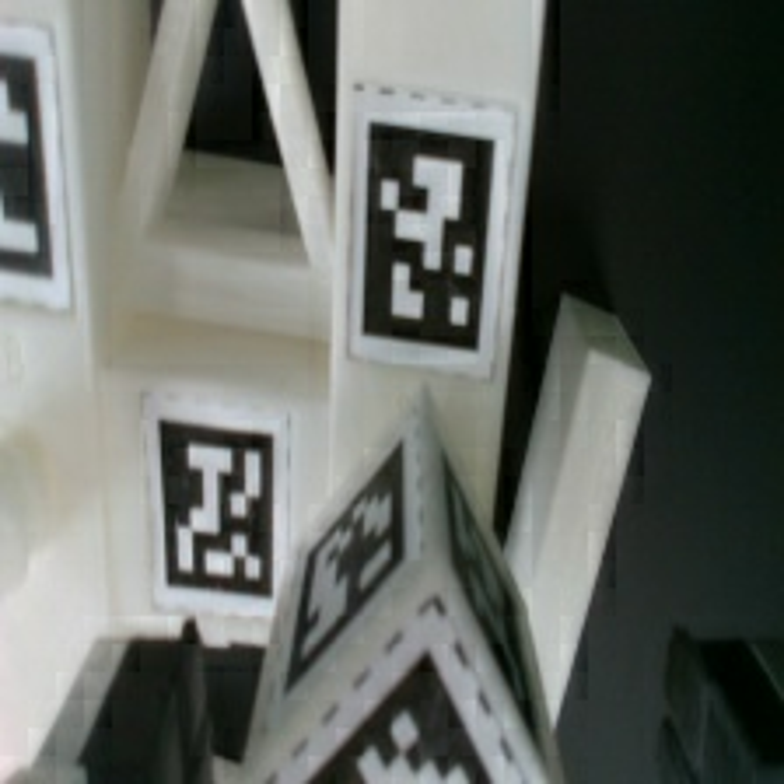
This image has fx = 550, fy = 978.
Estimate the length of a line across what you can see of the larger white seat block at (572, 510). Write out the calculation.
Actual span: about 3.5 cm
Edges: (520, 499), (612, 520)
Span in the image = sqrt((612 - 520)^2 + (520 - 499)^2) = 94 px
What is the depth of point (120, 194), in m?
0.10
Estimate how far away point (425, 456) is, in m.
0.08
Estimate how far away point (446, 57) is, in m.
0.09
